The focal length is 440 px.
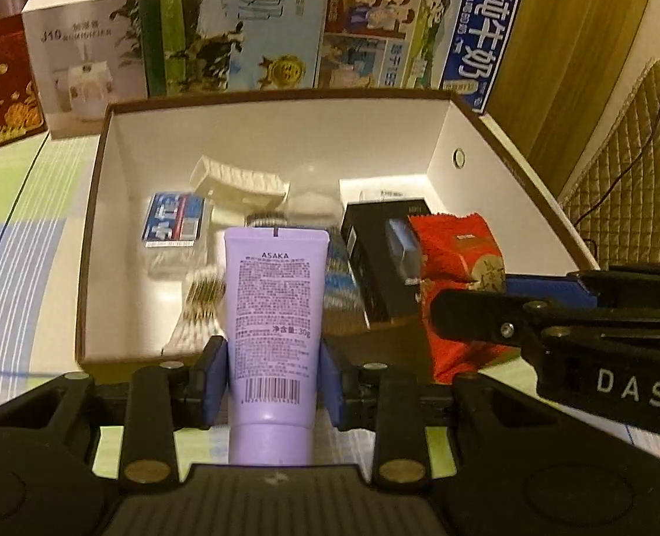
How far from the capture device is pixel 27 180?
39.8 cm

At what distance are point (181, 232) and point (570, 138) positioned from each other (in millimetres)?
926

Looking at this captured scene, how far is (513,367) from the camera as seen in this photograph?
0.359 meters

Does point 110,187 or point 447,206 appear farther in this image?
point 447,206

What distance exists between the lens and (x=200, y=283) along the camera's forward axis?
33.0 centimetres

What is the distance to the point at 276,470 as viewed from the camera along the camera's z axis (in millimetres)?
62

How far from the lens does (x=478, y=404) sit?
83 mm

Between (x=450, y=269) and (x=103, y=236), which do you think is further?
(x=103, y=236)

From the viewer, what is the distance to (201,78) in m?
0.450

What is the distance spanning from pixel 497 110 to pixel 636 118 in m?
0.319

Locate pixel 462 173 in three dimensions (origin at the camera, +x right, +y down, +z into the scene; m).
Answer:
(0.139, -0.095, 0.428)

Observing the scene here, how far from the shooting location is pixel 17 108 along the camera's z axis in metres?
0.401

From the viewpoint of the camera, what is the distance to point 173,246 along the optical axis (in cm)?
32.8

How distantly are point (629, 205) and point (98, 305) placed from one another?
94.3 cm

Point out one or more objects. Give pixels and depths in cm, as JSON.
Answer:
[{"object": "lilac plastic cosmetic tube", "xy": [274, 314], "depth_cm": 15.4}]

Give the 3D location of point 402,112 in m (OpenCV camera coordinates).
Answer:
(0.076, -0.154, 0.415)

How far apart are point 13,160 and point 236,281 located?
444mm

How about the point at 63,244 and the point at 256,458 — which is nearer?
the point at 256,458
